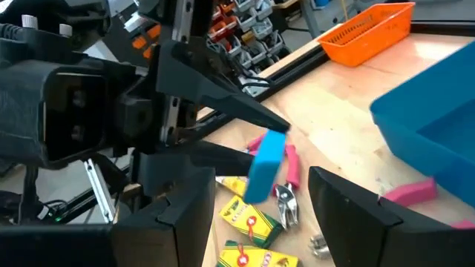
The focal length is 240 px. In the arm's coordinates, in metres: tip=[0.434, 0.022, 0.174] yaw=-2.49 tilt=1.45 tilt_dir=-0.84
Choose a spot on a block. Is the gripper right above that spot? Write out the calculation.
Block: pixel (266, 165)
Going straight down, the gripper lands at: (261, 176)
Gap right in the image: about 0.005 m
Gap up in the image: about -0.003 m
Image right, in the arm's axes = (cos(yaw), sin(yaw)) = (cos(-2.49), sin(-2.49)) = (-0.795, -0.606)
Image up, in the arm's axes = (-sin(yaw), cos(yaw)) = (0.606, -0.795)
Move = gap right * image right + gap up * image up = 0.005 * (-0.795, -0.606) + (-0.003) * (0.606, -0.795) = (-0.006, -0.001) m
New position = tip + move = (0.434, 0.022) + (-0.006, -0.001) = (0.428, 0.021) m
Length of the move = sqrt((-0.006)^2 + (-0.001)^2) = 0.006 m
Lined up (within 0.02 m)? 0.006 < 0.02, so yes
